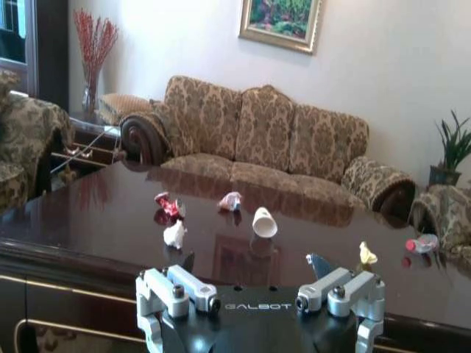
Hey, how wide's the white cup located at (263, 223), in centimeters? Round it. 8 centimeters
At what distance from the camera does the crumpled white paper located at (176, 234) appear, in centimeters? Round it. 68 centimeters
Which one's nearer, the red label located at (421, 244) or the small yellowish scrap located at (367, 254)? the small yellowish scrap
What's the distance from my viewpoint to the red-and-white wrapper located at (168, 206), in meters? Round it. 0.87 meters
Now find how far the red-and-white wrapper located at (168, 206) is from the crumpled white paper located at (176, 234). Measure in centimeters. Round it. 21 centimeters
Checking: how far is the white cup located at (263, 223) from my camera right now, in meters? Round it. 0.86 meters
